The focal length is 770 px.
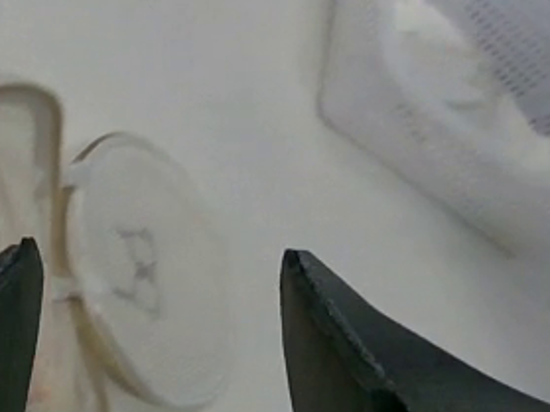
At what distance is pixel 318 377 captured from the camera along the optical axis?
11.3cm

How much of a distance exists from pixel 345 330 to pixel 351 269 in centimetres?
49.4

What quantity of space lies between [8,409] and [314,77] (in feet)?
1.781

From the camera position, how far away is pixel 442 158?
2.030ft

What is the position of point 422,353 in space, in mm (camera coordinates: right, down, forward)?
(18, 18, 96)

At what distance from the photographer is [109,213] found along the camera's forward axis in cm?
43.1

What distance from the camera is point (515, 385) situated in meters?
0.688

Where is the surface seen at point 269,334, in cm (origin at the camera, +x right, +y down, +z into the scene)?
(-0.5, 8.4, 51.5)

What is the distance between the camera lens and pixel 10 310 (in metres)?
0.125

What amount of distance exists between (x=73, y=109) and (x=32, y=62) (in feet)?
0.126

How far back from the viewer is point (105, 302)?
38.2 centimetres

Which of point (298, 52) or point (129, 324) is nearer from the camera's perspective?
point (129, 324)

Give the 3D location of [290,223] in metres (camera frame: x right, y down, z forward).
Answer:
(0.010, 0.012, 0.564)

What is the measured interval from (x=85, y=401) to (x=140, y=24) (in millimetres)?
304

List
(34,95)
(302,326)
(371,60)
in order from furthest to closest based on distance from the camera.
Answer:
(371,60) → (34,95) → (302,326)

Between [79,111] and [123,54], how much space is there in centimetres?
6.2

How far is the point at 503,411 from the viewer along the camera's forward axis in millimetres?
77

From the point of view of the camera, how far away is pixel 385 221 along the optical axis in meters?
0.642

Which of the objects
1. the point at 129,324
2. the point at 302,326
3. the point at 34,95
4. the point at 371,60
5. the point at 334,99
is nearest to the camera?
the point at 302,326

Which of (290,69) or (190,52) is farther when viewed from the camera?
(290,69)

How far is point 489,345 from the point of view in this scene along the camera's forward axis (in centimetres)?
68.1

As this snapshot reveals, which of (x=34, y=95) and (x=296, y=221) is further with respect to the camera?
(x=296, y=221)

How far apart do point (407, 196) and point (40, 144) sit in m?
0.399
